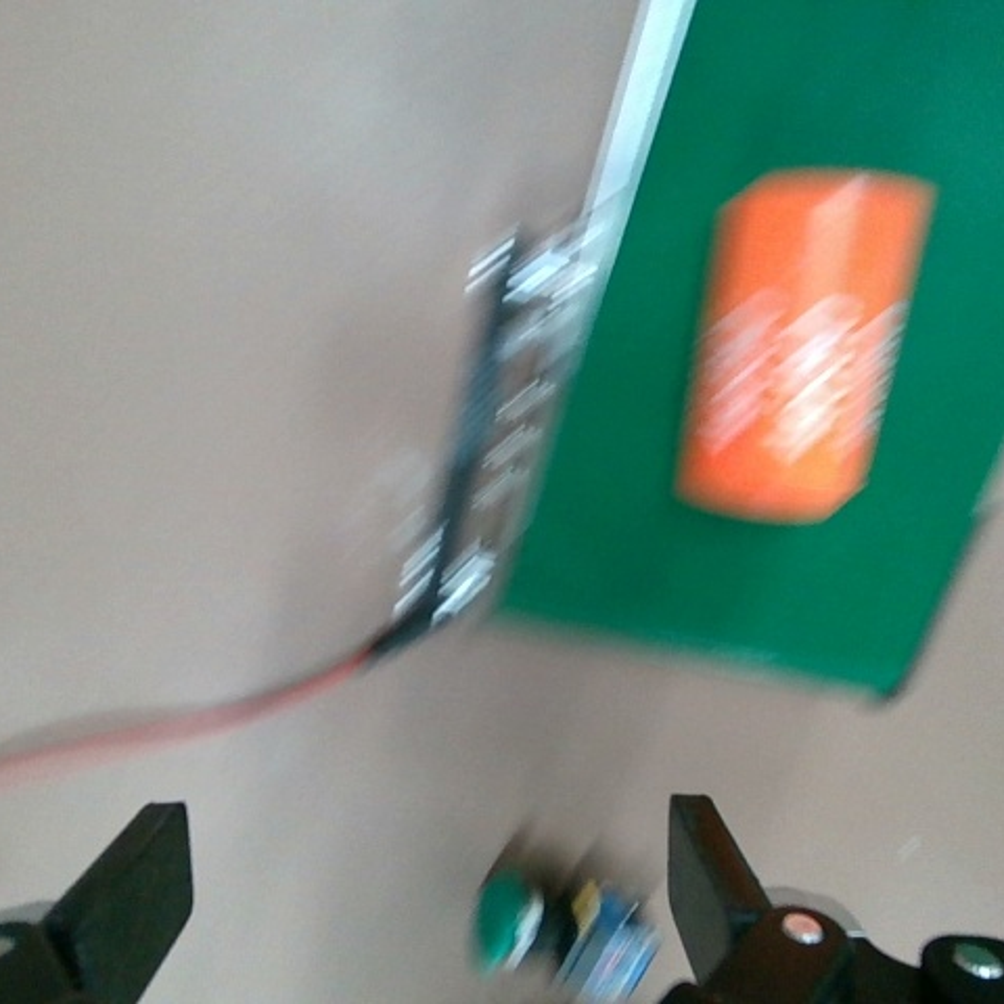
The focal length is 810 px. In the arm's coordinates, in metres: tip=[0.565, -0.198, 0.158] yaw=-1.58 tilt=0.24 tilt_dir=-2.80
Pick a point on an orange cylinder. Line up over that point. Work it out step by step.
Orange cylinder: at (816, 256)
Where the gripper would land: (426, 605)
Offset right in the image ≈ 0.111 m
Offset up in the image ≈ 0.106 m
Image right, in the arm's axes = (cos(yaw), sin(yaw)) = (cos(-1.58), sin(-1.58)) = (-0.009, -1.000)
Image up, in the arm's axes = (-sin(yaw), cos(yaw)) = (1.000, -0.009)
Move = offset right × image right + offset up × image up = 0.111 × (-0.009, -1.000) + 0.106 × (1.000, -0.009) = (0.105, -0.112) m
Goal = tip + move = (0.565, -0.198) + (0.105, -0.112) = (0.670, -0.310) m
Distance to move = √(0.105² + (-0.112)²) = 0.154 m
Lined up before moving (within 0.02 m)? 0.154 ≥ 0.02, so no
